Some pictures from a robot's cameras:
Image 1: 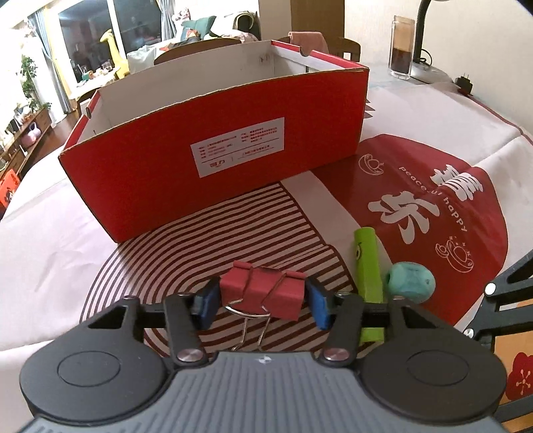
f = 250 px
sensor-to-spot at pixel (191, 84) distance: 0.311 m.
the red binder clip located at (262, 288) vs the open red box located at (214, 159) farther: The open red box.
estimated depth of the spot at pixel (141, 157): 0.158 m.
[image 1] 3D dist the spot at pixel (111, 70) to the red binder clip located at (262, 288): 4.059 m.
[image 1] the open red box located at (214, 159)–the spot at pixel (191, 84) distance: 0.202 m.
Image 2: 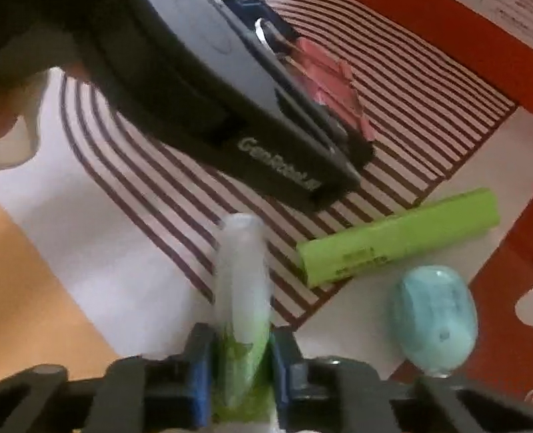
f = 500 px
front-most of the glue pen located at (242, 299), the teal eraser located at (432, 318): The glue pen.
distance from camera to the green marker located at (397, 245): 0.172 m.
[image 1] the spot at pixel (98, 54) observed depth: 2.810 m.
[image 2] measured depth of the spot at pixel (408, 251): 0.173 m.
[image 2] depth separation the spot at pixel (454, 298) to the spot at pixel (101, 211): 0.031 m.
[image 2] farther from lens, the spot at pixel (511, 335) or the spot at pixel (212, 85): The spot at pixel (511, 335).
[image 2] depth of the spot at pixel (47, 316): 0.164 m.
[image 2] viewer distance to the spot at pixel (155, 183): 0.199 m.
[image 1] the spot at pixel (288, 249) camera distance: 0.190 m.
